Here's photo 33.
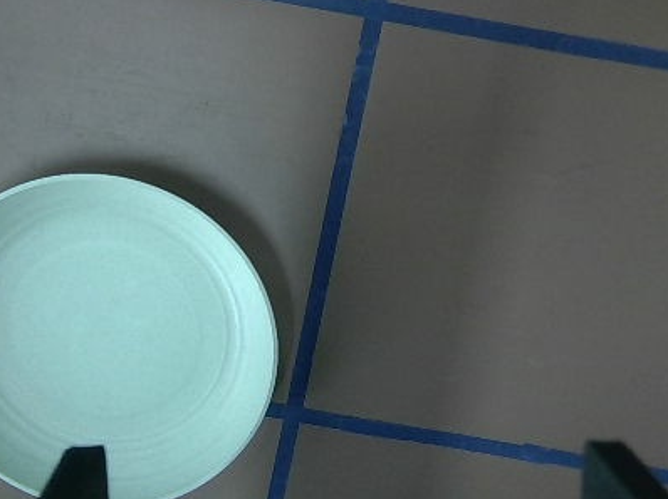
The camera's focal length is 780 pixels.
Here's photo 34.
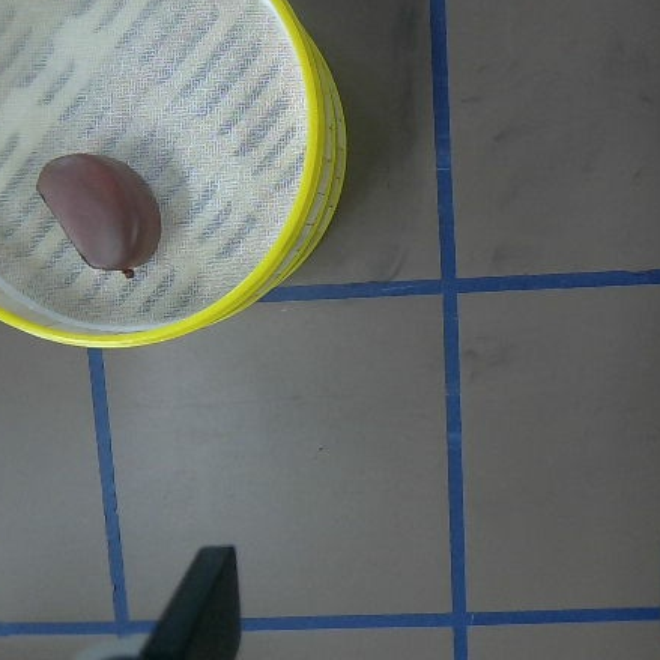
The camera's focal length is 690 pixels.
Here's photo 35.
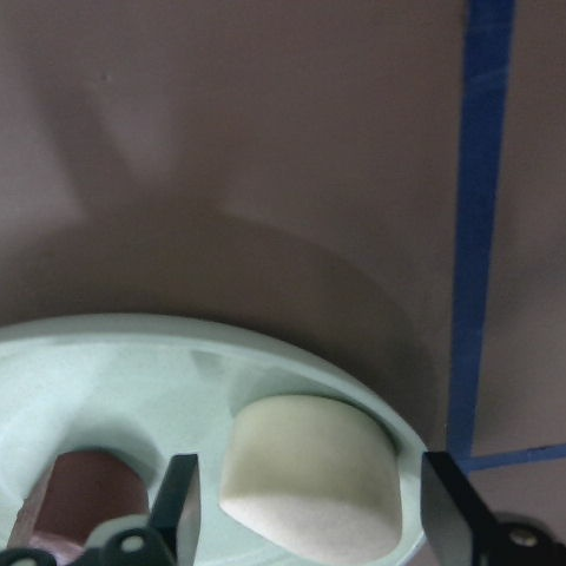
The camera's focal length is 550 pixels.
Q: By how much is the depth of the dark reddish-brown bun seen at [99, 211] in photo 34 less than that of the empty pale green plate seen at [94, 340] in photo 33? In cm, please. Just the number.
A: 10.4
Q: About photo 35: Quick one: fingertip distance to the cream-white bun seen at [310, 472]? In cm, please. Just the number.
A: 1.2
